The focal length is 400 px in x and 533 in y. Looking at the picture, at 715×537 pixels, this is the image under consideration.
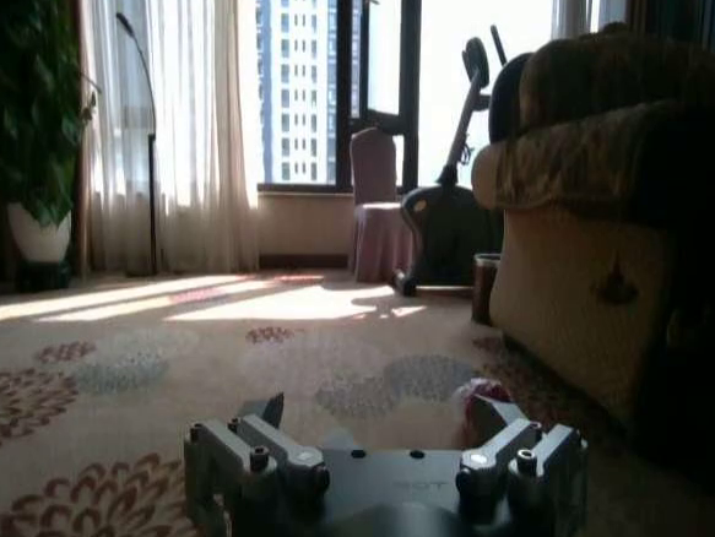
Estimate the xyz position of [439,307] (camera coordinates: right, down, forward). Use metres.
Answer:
(0.479, 0.170, 2.328)

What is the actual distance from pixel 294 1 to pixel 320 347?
8.482 ft

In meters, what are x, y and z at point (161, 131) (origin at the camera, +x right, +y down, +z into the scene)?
(-1.534, -0.801, 3.120)

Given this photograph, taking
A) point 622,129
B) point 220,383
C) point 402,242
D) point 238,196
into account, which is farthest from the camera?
point 238,196

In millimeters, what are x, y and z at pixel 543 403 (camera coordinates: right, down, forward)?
(601, 328, 1276)

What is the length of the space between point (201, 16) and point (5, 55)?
127.7cm

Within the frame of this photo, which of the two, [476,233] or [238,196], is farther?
[238,196]

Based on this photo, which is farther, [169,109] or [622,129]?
[169,109]

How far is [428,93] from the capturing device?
3.600 metres

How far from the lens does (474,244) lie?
2719 millimetres

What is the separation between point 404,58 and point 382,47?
0.207m

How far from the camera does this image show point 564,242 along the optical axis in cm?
133.6

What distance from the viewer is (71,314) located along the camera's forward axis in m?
2.054

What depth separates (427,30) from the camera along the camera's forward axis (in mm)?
3535

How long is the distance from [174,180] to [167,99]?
0.469m

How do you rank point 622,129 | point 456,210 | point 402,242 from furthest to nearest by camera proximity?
point 402,242, point 456,210, point 622,129

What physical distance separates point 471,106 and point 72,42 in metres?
2.785

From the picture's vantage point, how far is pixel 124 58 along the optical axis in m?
3.049

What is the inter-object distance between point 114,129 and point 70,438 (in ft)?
8.496

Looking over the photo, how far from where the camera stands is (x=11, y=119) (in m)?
2.282

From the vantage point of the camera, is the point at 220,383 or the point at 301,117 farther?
the point at 301,117

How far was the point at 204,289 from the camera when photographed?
2.614 meters

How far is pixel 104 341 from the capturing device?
171.3 cm
